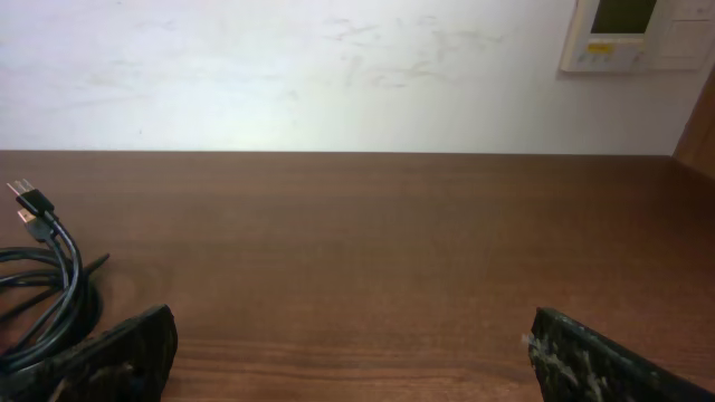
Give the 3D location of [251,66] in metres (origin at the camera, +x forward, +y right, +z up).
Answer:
(0.557, -0.158, 0.205)

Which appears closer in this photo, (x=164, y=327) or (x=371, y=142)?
(x=164, y=327)

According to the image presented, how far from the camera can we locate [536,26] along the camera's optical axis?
0.528 m

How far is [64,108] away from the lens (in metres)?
0.588

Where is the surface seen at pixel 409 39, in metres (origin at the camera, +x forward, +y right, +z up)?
(0.538, 0.082, 0.238)

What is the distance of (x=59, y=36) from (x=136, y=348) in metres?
0.658

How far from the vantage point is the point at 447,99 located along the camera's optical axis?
1.917 feet

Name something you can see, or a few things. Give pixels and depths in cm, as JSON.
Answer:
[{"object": "wall panel", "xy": [637, 32], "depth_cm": 52.5}]

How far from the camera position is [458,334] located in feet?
0.978

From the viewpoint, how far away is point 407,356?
0.280 metres

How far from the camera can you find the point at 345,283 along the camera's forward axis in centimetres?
35.0

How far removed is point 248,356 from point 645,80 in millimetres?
686

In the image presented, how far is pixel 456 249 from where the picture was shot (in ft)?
1.301

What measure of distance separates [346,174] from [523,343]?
0.336 meters

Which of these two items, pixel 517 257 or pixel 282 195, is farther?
pixel 282 195

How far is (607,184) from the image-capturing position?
0.533 meters

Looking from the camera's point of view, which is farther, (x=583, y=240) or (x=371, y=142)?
(x=371, y=142)

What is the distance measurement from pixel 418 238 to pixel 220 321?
0.222 m
